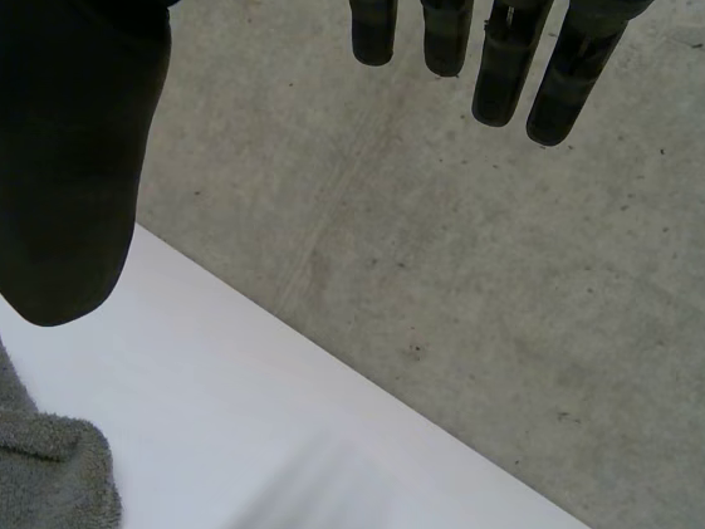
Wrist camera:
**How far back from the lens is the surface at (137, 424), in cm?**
45 centimeters.

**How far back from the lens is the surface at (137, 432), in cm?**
44 centimeters.

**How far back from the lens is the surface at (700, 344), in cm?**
58 centimeters.

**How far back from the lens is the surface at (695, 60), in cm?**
55 centimeters.

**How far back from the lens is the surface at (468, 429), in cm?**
68 centimeters.

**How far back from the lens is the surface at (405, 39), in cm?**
65 centimeters.

